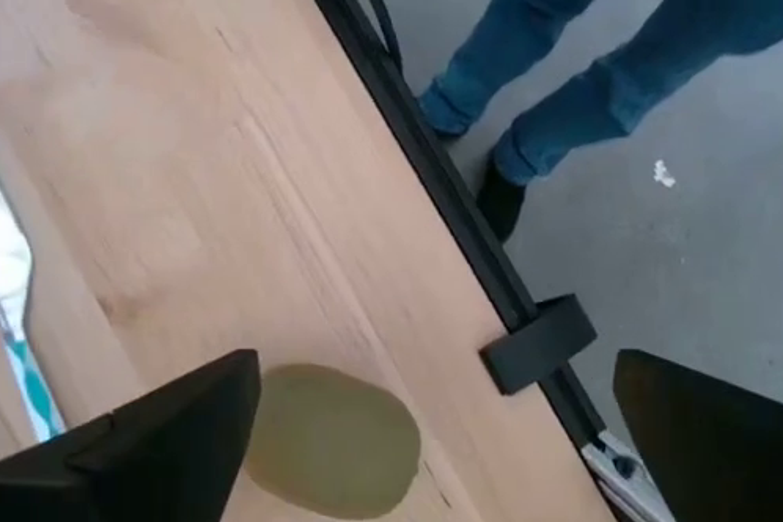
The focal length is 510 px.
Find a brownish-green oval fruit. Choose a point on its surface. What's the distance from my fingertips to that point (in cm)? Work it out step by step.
Where the fingertips would meet: at (442, 376), depth ≈ 11.0 cm
Brownish-green oval fruit: at (334, 450), depth ≈ 16.7 cm
Forward = object depth - fingertip depth = 16.7 - 11.0 = 5.7 cm
Right of the fingertips ≈ -3.0 cm
Down from the fingertips ≈ 3.4 cm
Total distance = √(forward² + right² + down²) = √(5.7² + (-3.0)² + 3.4²) = 7.3 cm
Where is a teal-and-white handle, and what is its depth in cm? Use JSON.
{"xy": [36, 395], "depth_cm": 18.4}
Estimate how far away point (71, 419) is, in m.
0.19
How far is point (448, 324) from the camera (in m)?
0.24
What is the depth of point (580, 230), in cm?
122.2
